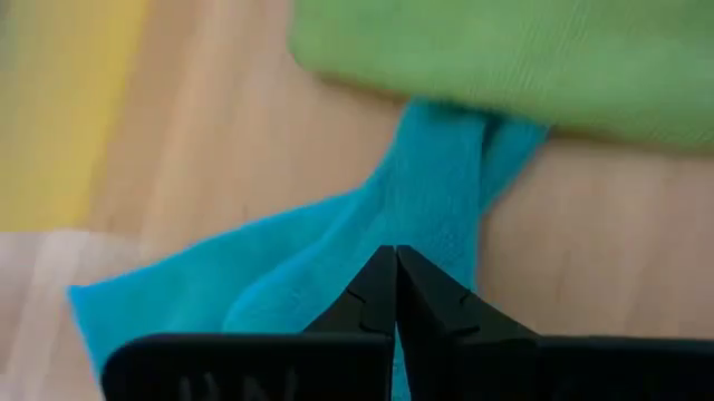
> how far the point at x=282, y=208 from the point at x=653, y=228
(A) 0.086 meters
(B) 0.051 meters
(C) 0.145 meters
(C)
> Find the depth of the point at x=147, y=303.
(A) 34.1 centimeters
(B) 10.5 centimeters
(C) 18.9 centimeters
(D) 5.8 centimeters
(C)
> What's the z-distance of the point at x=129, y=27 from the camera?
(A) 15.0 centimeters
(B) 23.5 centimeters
(B)
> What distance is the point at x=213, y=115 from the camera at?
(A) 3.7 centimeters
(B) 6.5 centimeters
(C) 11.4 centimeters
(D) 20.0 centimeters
(D)
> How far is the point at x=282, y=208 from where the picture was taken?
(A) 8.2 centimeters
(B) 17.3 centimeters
(B)
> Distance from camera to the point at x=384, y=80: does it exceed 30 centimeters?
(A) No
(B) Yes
(A)
